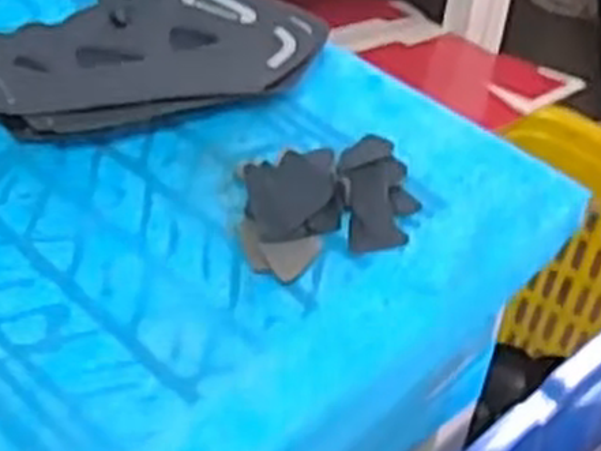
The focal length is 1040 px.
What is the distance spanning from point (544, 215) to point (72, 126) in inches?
9.70

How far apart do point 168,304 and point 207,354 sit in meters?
0.036

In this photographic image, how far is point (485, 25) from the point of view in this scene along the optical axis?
1.397 metres

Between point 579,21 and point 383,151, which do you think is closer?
point 383,151

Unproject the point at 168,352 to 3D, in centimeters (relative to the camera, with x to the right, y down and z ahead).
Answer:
(-6.0, 5.7, 46.6)

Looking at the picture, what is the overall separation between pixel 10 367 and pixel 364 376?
0.161 m

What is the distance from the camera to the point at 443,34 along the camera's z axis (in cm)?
140.1

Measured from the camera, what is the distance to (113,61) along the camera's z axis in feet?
1.891

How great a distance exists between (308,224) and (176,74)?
124mm

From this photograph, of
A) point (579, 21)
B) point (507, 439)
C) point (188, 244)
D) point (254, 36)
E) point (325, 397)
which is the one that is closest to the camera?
point (325, 397)

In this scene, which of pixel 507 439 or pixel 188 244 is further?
pixel 507 439

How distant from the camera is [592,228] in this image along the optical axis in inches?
49.44

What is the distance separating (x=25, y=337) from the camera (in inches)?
18.64

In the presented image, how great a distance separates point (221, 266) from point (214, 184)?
2.31 inches

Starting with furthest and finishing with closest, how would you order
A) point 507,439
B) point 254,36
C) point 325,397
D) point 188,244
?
point 507,439 > point 254,36 > point 188,244 > point 325,397

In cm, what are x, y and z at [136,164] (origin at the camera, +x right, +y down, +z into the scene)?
(-8.9, -3.3, 56.2)

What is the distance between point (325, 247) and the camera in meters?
0.514

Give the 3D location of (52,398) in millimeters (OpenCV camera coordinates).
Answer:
(-109, 76, 447)

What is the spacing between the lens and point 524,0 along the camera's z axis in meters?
2.148

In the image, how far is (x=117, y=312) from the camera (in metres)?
0.482

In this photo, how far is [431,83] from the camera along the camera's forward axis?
1404 millimetres

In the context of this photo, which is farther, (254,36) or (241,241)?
(254,36)

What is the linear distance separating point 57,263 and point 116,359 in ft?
0.234
